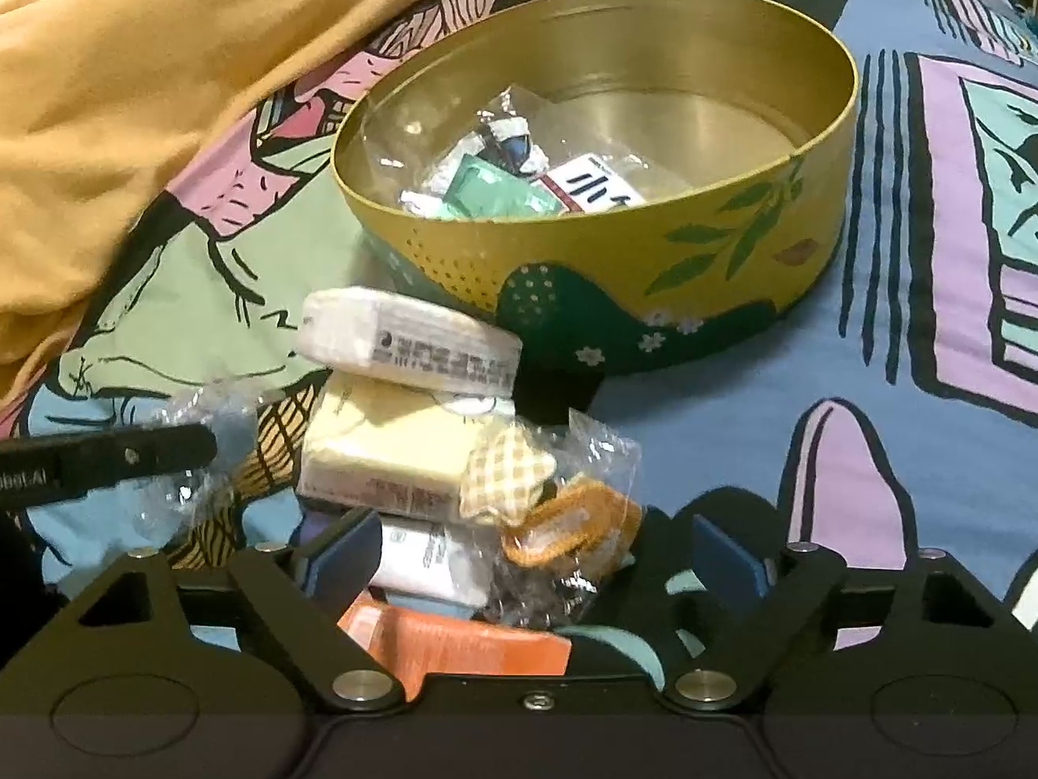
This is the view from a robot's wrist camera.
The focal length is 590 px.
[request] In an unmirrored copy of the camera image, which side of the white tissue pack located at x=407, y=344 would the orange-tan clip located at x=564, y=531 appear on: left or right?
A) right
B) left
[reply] A
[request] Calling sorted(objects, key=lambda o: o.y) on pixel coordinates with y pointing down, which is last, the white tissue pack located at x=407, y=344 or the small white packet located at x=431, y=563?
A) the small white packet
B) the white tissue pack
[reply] A
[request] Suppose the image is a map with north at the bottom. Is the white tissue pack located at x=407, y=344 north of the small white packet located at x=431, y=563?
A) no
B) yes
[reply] A
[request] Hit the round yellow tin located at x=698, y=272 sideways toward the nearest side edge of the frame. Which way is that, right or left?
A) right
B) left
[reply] A
